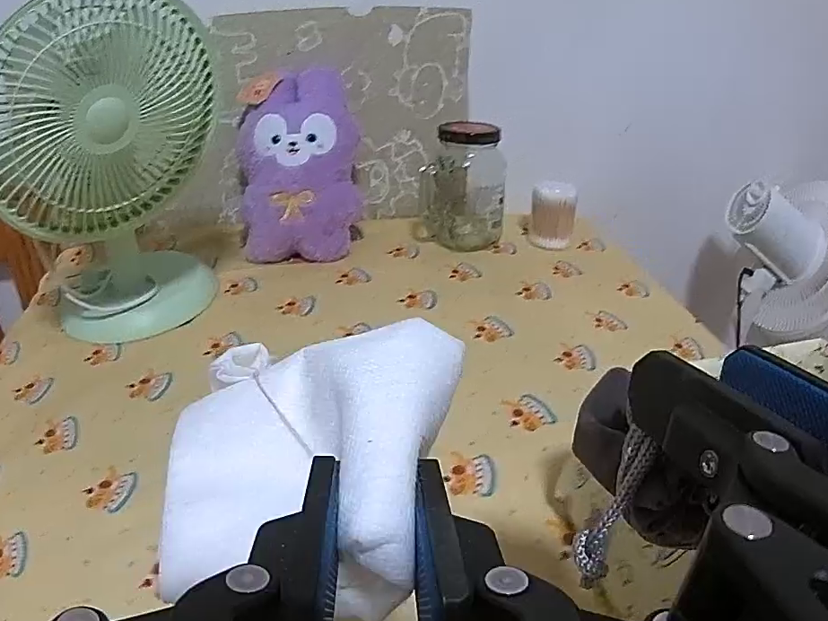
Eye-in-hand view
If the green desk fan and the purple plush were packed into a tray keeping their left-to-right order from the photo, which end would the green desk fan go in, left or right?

Left

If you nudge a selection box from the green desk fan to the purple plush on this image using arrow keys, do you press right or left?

Right

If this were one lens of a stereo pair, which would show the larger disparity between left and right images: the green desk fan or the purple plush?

The green desk fan

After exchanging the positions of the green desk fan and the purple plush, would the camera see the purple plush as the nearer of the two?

Yes

